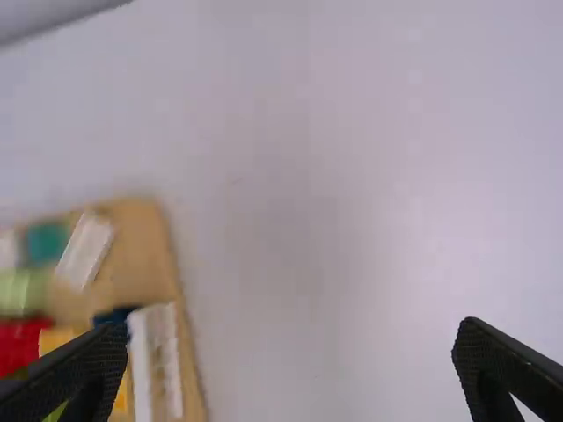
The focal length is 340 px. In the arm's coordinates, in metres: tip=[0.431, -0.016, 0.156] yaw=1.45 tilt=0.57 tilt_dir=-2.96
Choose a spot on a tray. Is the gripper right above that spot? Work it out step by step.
Tray: pixel (140, 245)
Where the gripper would land: (334, 277)
Gap right in the image ≈ -0.165 m
Gap up in the image ≈ 0.026 m
Image right, in the arm's axes = (cos(yaw), sin(yaw)) = (cos(1.45), sin(1.45)) = (0.121, 0.993)
Image up, in the arm's axes = (-sin(yaw), cos(yaw)) = (-0.993, 0.121)
Move = gap right × image right + gap up × image up = -0.165 × (0.121, 0.993) + 0.026 × (-0.993, 0.121) = (-0.046, -0.161) m
New position = tip + move = (0.431, -0.016) + (-0.046, -0.161) = (0.385, -0.177) m
Length of the move = √((-0.046)² + (-0.161)²) = 0.167 m
Lined up (within 0.02 m)? 0.167 ≥ 0.02, so no
